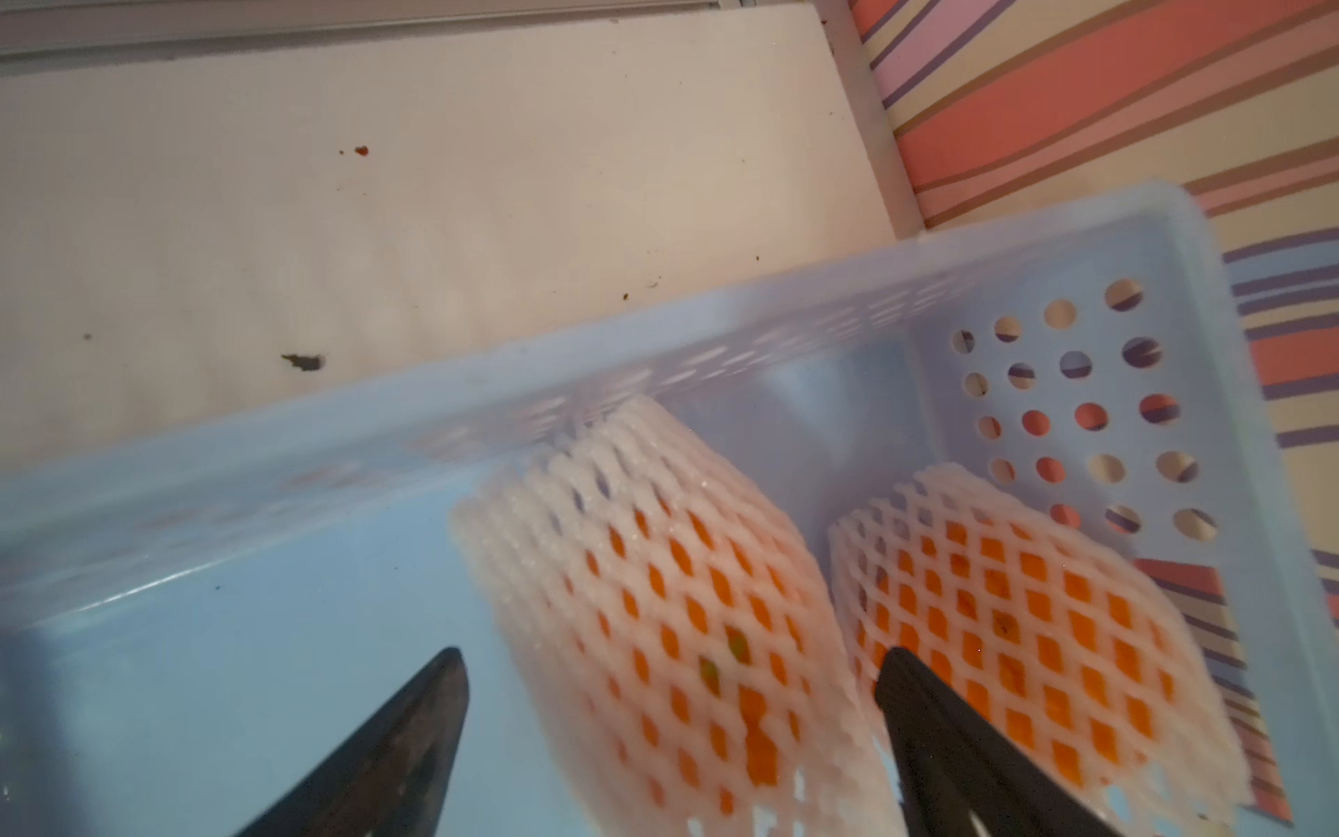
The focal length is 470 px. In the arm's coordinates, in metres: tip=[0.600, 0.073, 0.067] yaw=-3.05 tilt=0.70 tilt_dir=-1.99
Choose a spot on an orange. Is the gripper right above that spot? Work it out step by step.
Orange: at (757, 724)
Where the gripper would land: (673, 676)
Offset right in the picture ≈ 0.009 m
Offset up in the picture ≈ -0.003 m
Picture right, in the arm's axes = (cos(yaw), sin(yaw)) = (cos(-3.05), sin(-3.05)) = (-0.996, -0.091)
Picture up, in the arm's axes = (-sin(yaw), cos(yaw)) = (0.091, -0.996)
Move = offset right · picture right + offset up · picture up = 0.009 · (-0.996, -0.091) + (-0.003) · (0.091, -0.996) = (-0.009, 0.002) m
Target = tip + move = (0.600, 0.073) + (-0.009, 0.002) = (0.591, 0.075) m
Length of the move = √((-0.009)² + 0.002²) = 0.009 m
Lined up (within 0.02 m)? 0.009 < 0.02, so yes
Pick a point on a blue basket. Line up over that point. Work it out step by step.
Blue basket: at (290, 464)
Where the gripper would land: (673, 676)
Offset right in the picture ≈ -0.058 m
Offset up in the picture ≈ 0.039 m
Picture right, in the arm's axes = (cos(yaw), sin(yaw)) = (cos(-3.05), sin(-3.05)) = (-0.996, -0.091)
Picture up, in the arm's axes = (-sin(yaw), cos(yaw)) = (0.091, -0.996)
Move = offset right · picture right + offset up · picture up = -0.058 · (-0.996, -0.091) + 0.039 · (0.091, -0.996) = (0.061, -0.034) m
Target = tip + move = (0.600, 0.073) + (0.061, -0.034) = (0.661, 0.039) m
Length of the move = √(0.061² + (-0.034)²) = 0.070 m
Lined up already (within 0.02 m)? 0.070 ≥ 0.02, so no
